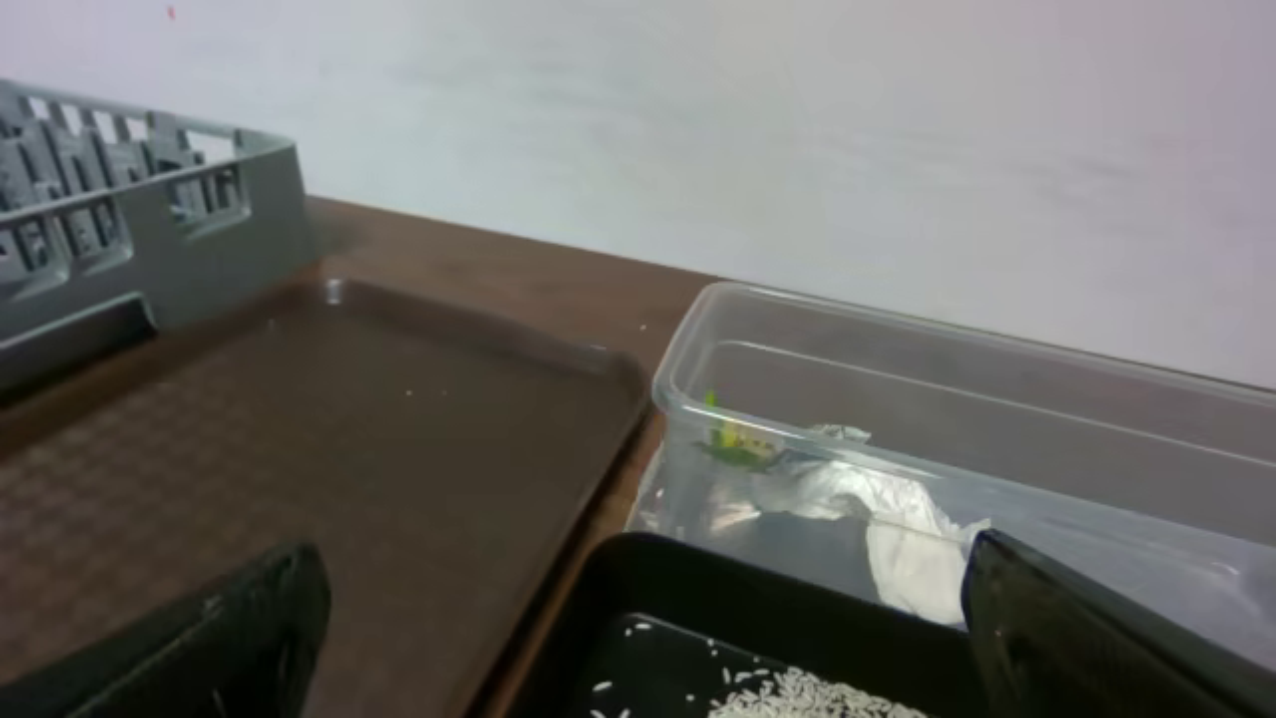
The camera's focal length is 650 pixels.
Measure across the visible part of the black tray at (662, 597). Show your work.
Actual size ≈ 14.8 cm
Edge pixels: (555, 626), (944, 626)
Size in the image = 944 - 555 = 389 px
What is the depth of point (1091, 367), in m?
0.323
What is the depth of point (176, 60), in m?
0.676
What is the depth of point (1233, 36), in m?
0.434
